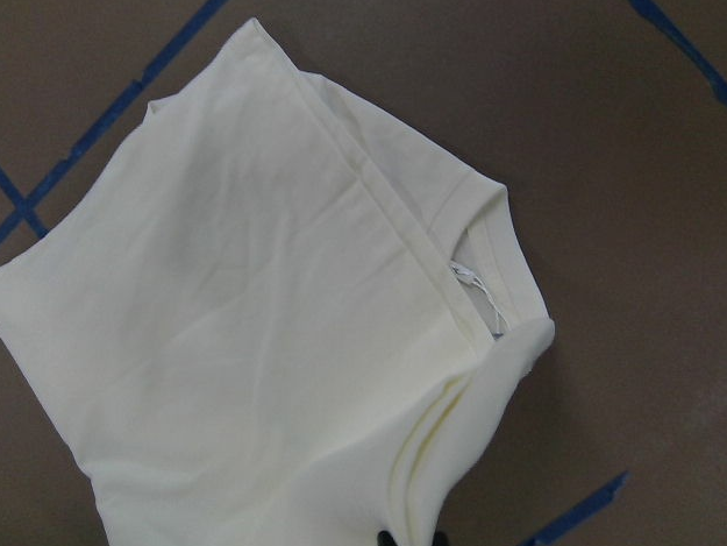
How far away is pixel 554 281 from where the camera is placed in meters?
0.327

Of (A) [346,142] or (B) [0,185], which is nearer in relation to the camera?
(A) [346,142]

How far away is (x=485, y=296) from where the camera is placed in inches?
12.59

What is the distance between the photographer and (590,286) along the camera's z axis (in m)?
0.323

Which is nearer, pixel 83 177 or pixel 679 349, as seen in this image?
pixel 679 349

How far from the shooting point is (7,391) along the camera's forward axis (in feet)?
1.335

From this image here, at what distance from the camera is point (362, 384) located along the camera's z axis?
331mm

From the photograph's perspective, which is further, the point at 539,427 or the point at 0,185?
the point at 0,185

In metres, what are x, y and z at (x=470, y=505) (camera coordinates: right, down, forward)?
(0.068, 0.149, 0.344)

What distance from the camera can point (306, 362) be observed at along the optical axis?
340 millimetres

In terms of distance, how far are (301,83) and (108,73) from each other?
0.144 meters

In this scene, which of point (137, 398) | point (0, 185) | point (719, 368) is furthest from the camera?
point (0, 185)

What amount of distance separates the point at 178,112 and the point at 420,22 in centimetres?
16.7

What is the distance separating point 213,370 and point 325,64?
0.696ft

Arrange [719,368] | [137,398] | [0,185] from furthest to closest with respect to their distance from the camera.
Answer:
[0,185] > [137,398] > [719,368]

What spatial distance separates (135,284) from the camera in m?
0.371

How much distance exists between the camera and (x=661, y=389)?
1.045 feet

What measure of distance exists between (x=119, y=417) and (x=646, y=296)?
0.351 metres

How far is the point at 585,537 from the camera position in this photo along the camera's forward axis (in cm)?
33.1

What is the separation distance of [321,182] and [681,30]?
0.226 m

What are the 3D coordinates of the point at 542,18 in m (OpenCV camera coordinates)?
(0.107, -0.152, 0.319)

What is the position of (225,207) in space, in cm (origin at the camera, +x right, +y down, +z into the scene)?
(-9.1, -4.3, 35.5)

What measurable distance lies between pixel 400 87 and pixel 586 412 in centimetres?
23.1
